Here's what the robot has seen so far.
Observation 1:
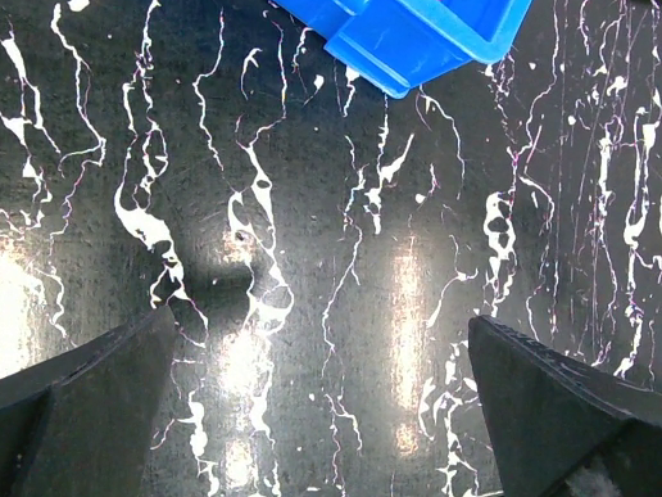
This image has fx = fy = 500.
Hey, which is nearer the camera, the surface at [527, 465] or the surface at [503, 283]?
the surface at [527, 465]

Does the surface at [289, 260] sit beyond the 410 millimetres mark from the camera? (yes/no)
no

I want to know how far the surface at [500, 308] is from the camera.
around 331 millimetres

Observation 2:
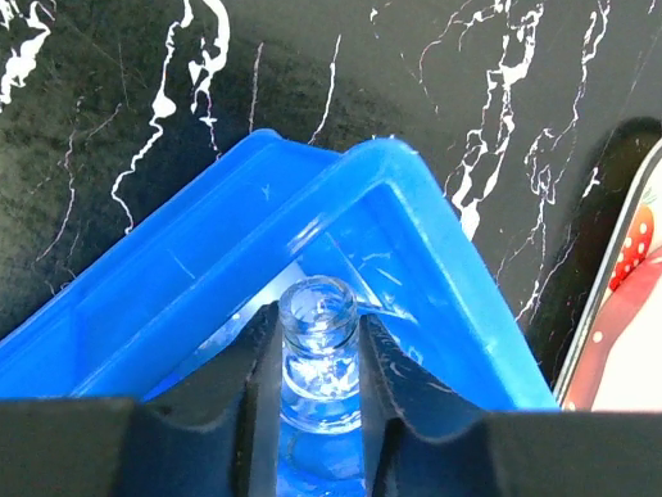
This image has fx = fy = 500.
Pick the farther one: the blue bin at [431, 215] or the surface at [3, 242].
the surface at [3, 242]

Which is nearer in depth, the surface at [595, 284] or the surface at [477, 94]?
the surface at [477, 94]

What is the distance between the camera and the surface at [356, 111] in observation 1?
around 288 millimetres

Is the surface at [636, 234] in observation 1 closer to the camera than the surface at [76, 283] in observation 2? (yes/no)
no

